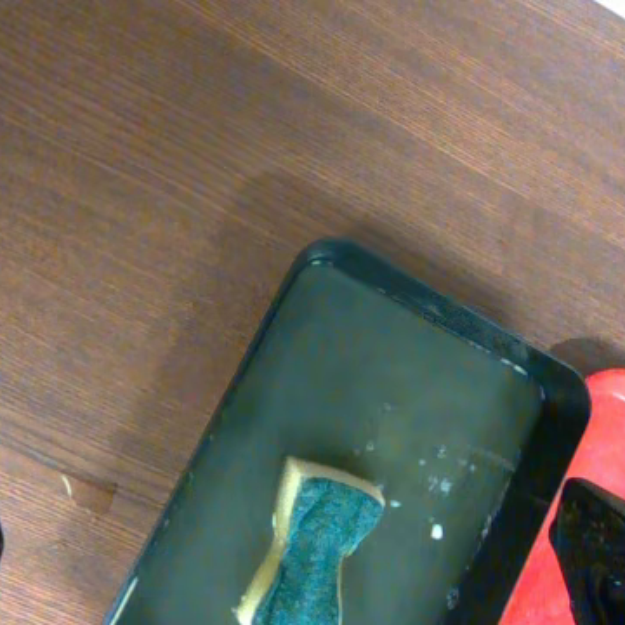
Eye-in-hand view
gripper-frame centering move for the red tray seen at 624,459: right 21.8 centimeters, down 16.7 centimeters
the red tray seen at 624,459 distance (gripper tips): 34.5 centimeters
